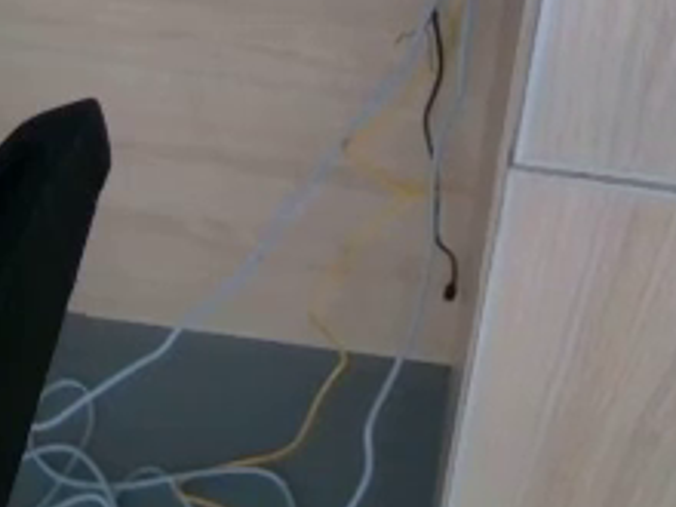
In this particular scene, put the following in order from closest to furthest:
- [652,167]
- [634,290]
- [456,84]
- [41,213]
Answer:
1. [41,213]
2. [652,167]
3. [634,290]
4. [456,84]

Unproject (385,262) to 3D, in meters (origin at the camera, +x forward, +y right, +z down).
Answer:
(1.119, 0.054, 0.009)

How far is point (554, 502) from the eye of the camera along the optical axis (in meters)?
0.534

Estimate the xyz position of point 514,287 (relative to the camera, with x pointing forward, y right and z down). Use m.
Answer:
(0.412, 0.073, 0.014)

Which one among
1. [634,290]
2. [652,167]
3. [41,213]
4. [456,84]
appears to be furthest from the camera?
[456,84]

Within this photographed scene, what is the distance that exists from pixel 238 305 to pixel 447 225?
298 millimetres

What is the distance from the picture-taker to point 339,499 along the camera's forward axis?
112.9cm

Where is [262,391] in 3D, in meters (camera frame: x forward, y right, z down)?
(1.206, -0.085, 0.160)

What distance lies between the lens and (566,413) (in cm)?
47.2

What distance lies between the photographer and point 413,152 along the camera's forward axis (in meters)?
0.988

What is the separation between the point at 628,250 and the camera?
38.2 centimetres

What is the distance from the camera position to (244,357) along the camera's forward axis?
123.5cm

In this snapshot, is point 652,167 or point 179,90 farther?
point 179,90

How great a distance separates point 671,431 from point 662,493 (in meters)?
0.058

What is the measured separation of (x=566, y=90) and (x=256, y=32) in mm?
633

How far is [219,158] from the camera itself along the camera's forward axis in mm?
1052

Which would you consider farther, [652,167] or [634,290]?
[634,290]

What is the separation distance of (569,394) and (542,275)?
0.084m

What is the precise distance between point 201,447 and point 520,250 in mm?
835

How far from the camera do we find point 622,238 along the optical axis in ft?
1.242

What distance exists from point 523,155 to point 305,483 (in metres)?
0.839

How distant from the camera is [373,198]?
105.1 centimetres
